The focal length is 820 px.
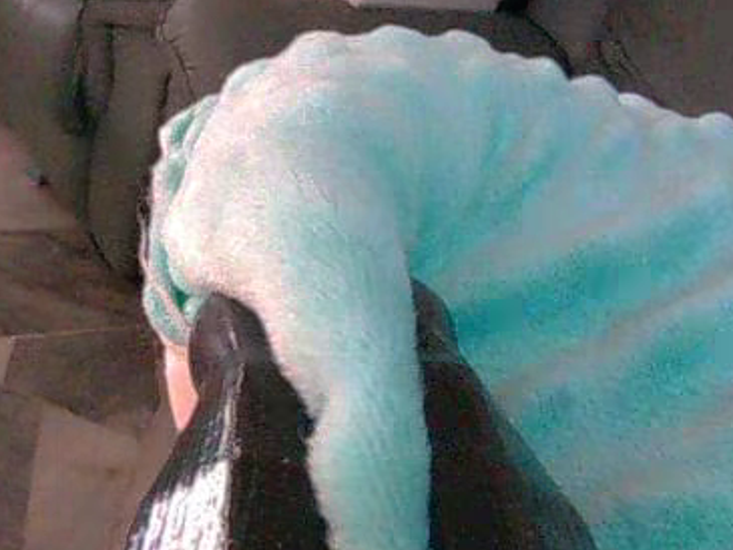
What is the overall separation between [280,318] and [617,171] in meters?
0.09

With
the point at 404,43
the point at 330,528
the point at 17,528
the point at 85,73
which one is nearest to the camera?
the point at 330,528

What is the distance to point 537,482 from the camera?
6.7 cm

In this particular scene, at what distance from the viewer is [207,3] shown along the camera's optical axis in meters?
1.00

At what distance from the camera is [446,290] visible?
113 millimetres

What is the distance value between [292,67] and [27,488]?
1.10 m

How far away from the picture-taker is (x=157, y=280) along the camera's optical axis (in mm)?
109

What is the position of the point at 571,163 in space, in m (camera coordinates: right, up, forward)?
(0.032, 0.018, 0.135)

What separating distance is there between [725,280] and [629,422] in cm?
3.7

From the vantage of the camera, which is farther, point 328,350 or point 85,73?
point 85,73

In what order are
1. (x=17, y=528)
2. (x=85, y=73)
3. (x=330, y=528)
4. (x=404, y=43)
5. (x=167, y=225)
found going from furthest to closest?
(x=85, y=73), (x=17, y=528), (x=404, y=43), (x=167, y=225), (x=330, y=528)

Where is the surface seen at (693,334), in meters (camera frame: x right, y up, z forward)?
(0.046, -0.008, 0.122)

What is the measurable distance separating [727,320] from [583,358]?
0.03m

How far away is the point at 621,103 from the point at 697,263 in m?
0.04

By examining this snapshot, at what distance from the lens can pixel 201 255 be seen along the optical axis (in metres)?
0.09

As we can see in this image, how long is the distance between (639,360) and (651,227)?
25mm

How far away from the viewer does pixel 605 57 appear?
3.898 ft

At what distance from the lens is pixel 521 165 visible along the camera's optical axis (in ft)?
0.41

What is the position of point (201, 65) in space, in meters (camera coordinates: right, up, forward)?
(-0.192, 0.244, 0.936)

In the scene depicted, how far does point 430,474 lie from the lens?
6.4cm

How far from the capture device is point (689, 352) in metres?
0.12

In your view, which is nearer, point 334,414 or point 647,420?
point 334,414
